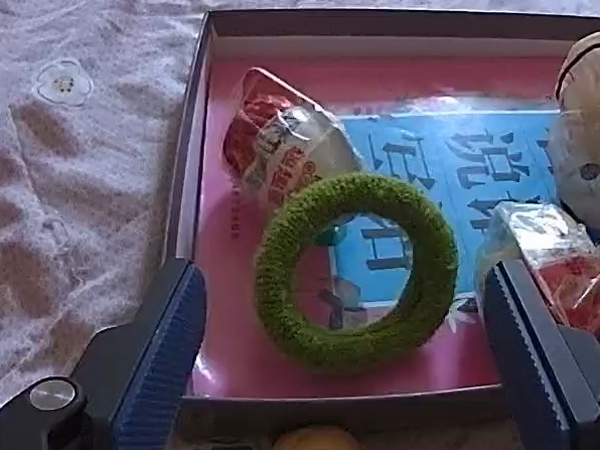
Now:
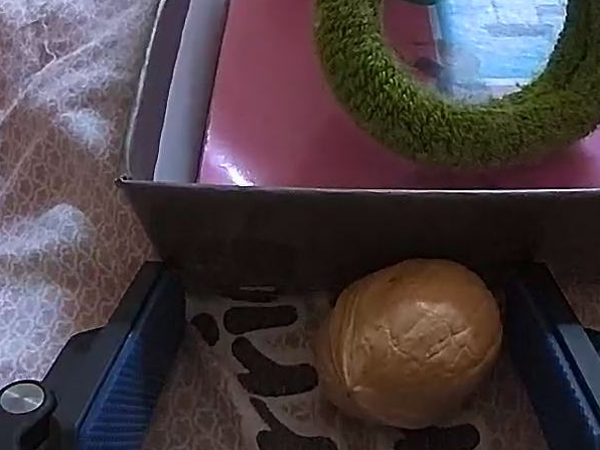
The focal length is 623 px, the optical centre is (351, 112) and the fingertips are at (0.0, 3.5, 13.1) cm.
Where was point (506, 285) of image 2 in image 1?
[368, 436]
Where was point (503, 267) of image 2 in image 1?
[364, 429]
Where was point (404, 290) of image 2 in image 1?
[307, 445]
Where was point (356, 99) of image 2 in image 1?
[279, 340]
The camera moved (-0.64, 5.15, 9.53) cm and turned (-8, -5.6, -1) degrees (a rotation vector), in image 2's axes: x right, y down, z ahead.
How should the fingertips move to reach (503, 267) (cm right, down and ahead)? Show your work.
Match in image 1: (364, 429)
Lens distortion: noticeable, but triangulation still works here
With the camera's turn undone = (364, 429) rotated by (8, 5.6, 1) degrees = (418, 328)
Parallax in x = 418 - 503 = -85 px
Pixels from centre = 418 - 351 = 67 px
Depth = (focal length * move right - pixels from centre * move ahead) / parallax = (623 * (-0.64) - 67 * 9.53) / (-85) = (-398.72 - 638.51) / (-85) = -1037.23 / (-85) = 12.2 cm
Right of the camera ~ 3.1 cm
Down from the camera ~ 3.2 cm
From the fingertips = (right, down, depth) - fingertips = (3.1, 3.2, 12.2) - (0.0, 3.5, 13.1) = (3.1, -0.3, -0.9) cm
Would closing now pinch that exact spot? maybe
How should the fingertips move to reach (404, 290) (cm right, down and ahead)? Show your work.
Match in image 1: (307, 445)
Lens distortion: too large to triangulate
Estimated depth ~ 9.9 cm
Right of the camera = (x - centre x) * depth / focal length = (404 - 351) * 9.9 / 623 = 0.8 cm
Down from the camera = (y - centre y) * depth / focal length = (290 - 112) * 9.9 / 623 = 2.8 cm
From the fingertips = (right, down, depth) - fingertips = (0.8, 2.8, 9.9) - (0.0, 3.5, 13.1) = (0.8, -0.7, -3.2) cm
Would closing now pinch that exact spot? maybe
